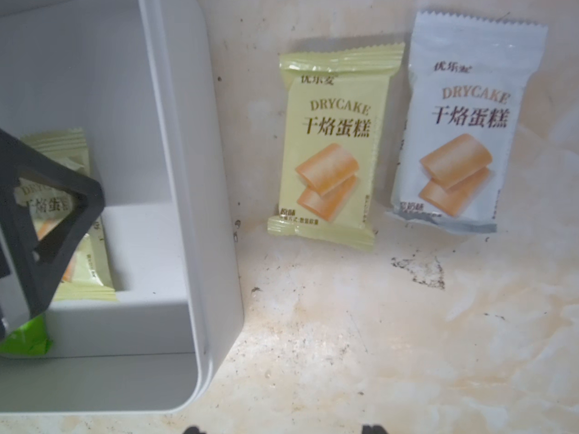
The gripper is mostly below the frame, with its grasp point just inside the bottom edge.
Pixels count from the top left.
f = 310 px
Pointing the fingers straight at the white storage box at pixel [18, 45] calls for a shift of 5.6 in left and 4.2 in up.
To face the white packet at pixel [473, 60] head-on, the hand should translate 3.1 in right and 3.8 in up.
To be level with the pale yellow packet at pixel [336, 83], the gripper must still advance 3.6 in.
